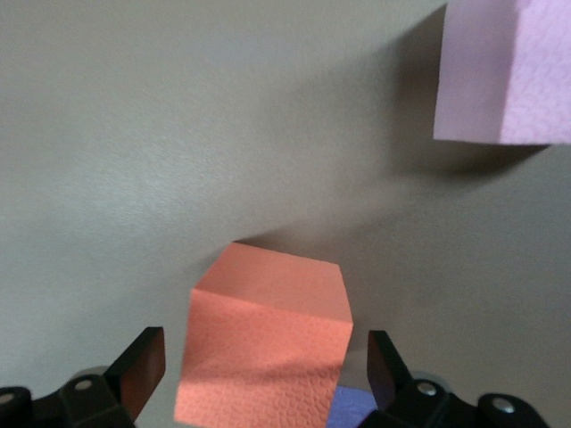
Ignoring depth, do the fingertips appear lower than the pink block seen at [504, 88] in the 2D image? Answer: Yes.
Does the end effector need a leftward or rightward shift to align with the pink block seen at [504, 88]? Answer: Right.
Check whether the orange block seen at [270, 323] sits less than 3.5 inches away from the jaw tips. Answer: Yes.
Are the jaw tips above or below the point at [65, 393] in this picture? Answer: Above.
